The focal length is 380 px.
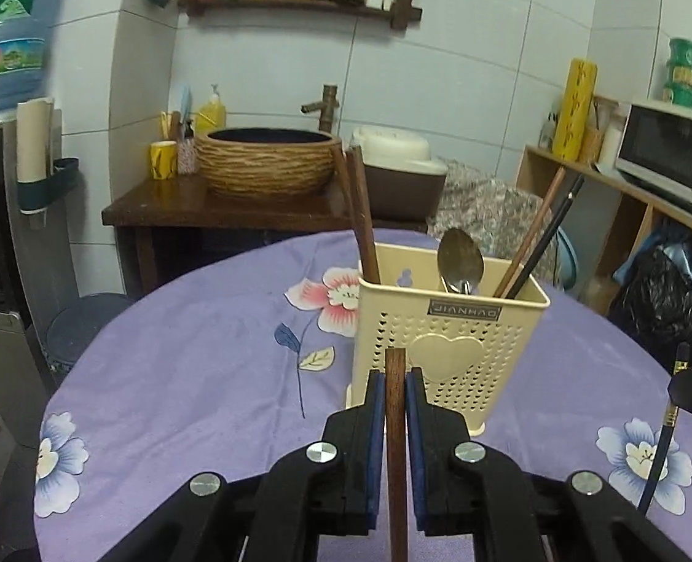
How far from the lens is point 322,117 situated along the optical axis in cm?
107.1

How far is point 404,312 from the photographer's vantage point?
0.254m

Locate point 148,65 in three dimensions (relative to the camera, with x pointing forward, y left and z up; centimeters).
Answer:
(83.9, 58.6, 60.5)

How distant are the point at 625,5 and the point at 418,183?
1.125 m

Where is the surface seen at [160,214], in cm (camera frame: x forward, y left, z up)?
(78.4, 43.0, 15.0)

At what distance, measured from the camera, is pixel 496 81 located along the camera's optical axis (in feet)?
3.672

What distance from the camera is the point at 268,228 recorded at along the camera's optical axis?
0.824 meters

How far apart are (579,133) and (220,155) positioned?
109.1cm

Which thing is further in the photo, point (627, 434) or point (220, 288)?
point (220, 288)

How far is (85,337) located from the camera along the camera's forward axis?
2.429 feet

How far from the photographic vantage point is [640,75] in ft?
2.644

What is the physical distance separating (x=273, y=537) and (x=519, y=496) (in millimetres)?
46

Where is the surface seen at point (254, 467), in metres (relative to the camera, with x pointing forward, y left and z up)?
(0.273, 0.079, -0.150)

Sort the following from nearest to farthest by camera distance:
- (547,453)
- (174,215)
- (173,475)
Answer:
(173,475)
(547,453)
(174,215)

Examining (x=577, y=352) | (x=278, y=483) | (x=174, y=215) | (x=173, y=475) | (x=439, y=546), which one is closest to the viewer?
(x=278, y=483)

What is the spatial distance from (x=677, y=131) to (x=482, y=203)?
1.976 ft

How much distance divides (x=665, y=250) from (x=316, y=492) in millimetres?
945

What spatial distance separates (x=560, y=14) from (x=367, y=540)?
160.5cm

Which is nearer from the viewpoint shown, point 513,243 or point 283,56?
point 513,243

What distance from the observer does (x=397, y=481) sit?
113 millimetres

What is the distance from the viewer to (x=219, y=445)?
0.288m

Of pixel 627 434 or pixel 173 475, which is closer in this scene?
pixel 173 475

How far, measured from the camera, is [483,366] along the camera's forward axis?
10.93 inches
